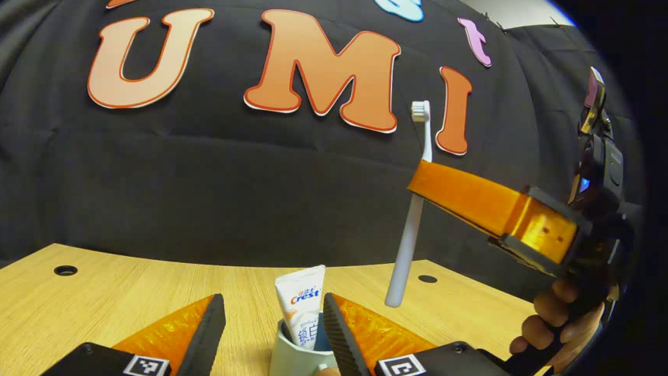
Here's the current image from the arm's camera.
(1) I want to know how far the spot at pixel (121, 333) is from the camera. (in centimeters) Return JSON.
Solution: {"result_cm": 19.6}
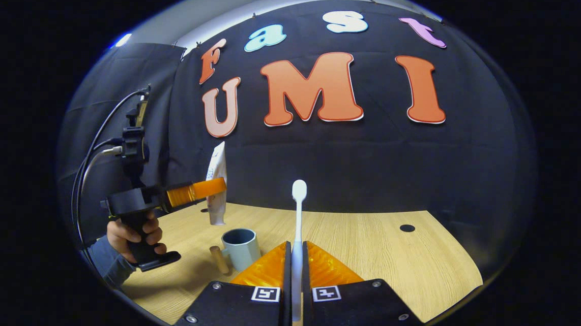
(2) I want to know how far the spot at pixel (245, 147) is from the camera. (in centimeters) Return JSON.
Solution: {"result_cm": 67.3}
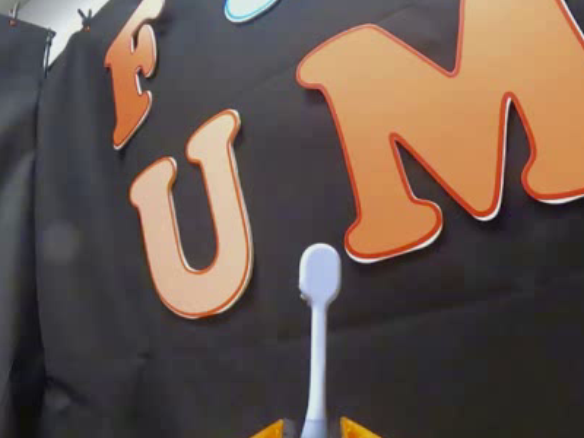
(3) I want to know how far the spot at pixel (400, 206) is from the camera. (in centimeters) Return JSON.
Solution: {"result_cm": 48.4}
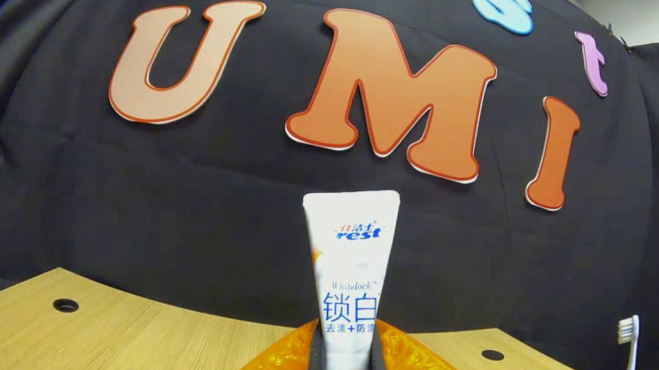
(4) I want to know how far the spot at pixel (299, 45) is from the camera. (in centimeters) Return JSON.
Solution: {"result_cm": 48.3}
